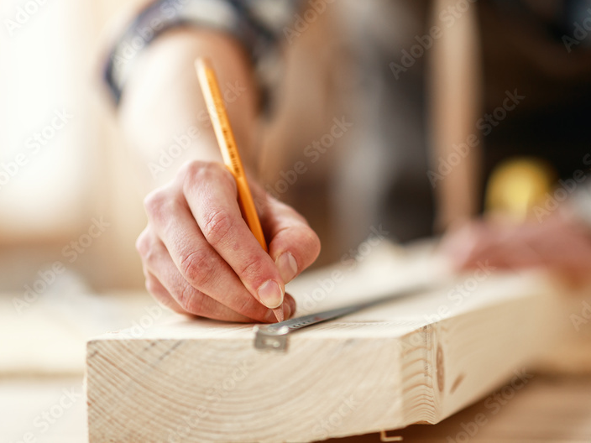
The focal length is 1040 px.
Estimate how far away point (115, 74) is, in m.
0.708
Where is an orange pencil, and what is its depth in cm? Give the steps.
Location: (230, 153)
Opposite edges: (200, 58), (283, 320)
Size in pixels = sqrt((283 - 200)^2 + (320 - 58)^2) = 275 px
Physical size ≈ 13.4 cm
Depth = focal length * physical size / size in pixels = 1040 * 13.4 / 275 = 50.7 cm
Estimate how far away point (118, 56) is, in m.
0.706
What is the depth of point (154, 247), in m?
0.506
